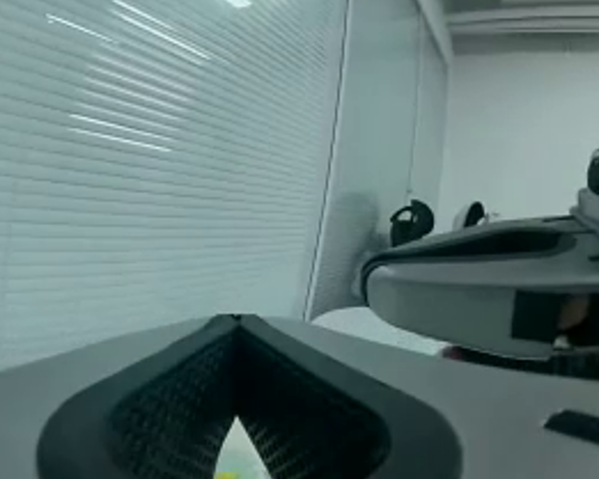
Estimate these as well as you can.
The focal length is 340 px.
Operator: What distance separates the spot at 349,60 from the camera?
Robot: 117.1 centimetres.
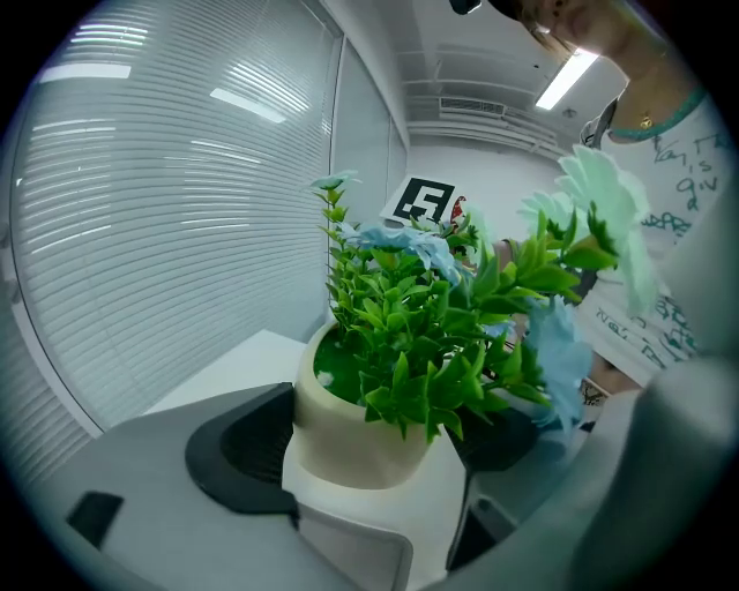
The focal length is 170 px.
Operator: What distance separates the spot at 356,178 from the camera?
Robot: 104.4 centimetres.
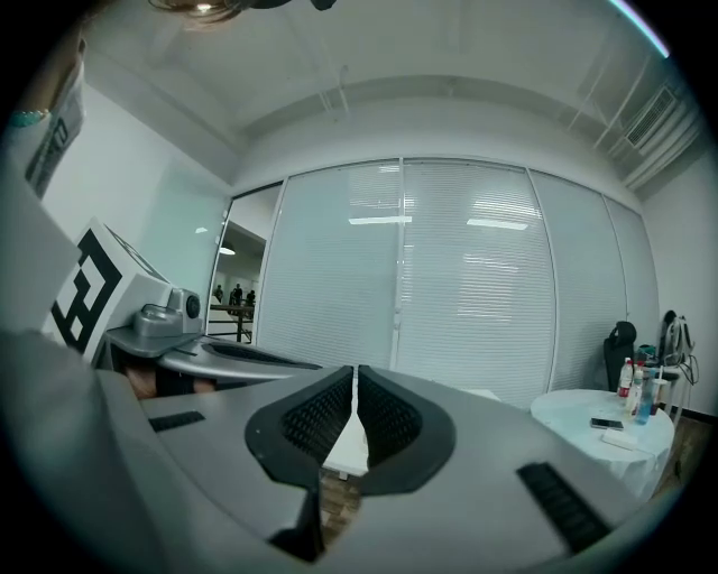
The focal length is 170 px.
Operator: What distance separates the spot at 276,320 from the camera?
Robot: 124.4 centimetres.
